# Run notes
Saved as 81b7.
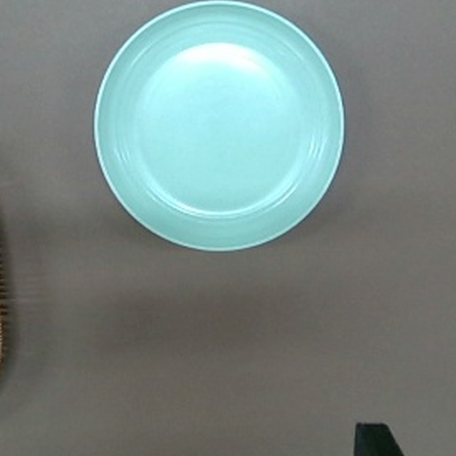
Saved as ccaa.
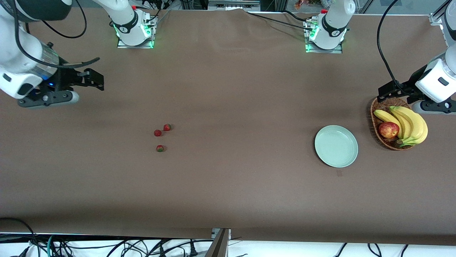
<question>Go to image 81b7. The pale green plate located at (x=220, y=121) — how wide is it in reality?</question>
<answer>Roughly 20.0cm</answer>
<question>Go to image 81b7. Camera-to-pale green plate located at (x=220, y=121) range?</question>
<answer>Roughly 52.6cm</answer>
